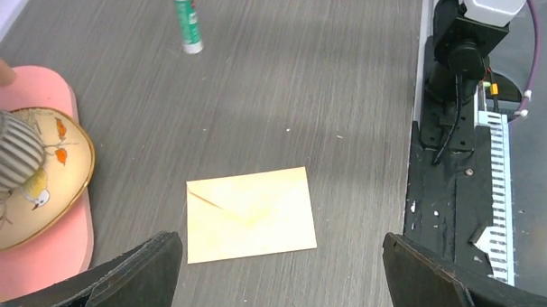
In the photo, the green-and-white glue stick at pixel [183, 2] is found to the left of the gripper.
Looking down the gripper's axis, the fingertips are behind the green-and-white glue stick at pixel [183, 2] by 10.7in.
